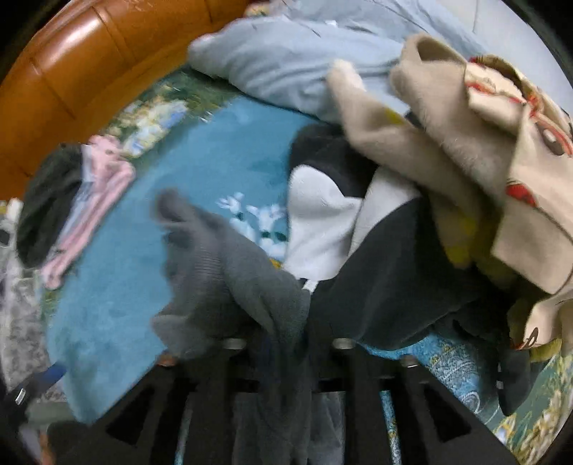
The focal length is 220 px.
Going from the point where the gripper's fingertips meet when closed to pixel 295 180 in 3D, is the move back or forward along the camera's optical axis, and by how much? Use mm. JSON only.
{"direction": "forward", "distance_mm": 66}

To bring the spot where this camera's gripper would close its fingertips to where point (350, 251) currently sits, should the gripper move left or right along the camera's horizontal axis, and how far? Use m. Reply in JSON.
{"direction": "right", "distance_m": 0.048}

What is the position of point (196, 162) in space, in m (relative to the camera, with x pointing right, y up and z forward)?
(-0.136, 0.125, 0.297)

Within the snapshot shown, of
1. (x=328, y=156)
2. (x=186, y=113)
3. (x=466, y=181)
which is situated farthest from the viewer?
(x=186, y=113)

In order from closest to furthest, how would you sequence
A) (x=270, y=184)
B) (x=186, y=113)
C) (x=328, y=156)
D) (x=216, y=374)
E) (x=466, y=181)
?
(x=216, y=374) < (x=466, y=181) < (x=328, y=156) < (x=270, y=184) < (x=186, y=113)

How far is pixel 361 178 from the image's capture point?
0.614 feet

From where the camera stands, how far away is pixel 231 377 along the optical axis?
0.062 meters

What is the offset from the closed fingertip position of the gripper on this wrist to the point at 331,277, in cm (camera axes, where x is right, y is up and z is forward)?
(3.7, 1.0, 5.0)

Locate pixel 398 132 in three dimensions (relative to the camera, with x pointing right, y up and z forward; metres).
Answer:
(0.087, 0.087, 0.138)

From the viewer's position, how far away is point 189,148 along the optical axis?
0.315m

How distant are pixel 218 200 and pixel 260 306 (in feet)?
0.612

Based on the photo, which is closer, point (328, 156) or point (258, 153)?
point (328, 156)

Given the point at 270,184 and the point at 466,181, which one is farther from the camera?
the point at 270,184

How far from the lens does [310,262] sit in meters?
0.190

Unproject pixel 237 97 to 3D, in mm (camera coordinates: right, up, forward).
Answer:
(-97, 298, 362)

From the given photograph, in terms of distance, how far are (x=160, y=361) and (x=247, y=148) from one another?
0.292 metres

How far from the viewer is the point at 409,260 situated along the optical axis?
13.9cm

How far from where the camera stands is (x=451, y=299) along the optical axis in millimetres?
122

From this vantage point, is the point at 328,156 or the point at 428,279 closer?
the point at 428,279

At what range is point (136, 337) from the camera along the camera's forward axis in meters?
0.203

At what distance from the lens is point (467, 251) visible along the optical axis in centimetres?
11.7

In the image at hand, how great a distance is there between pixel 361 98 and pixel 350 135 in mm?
48

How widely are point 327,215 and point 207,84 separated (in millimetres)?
508

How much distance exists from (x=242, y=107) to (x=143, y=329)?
38.6 cm

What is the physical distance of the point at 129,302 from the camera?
0.731 ft

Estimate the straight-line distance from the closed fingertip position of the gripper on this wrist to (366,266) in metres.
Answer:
0.060

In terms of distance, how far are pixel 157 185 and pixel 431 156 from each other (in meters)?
0.351
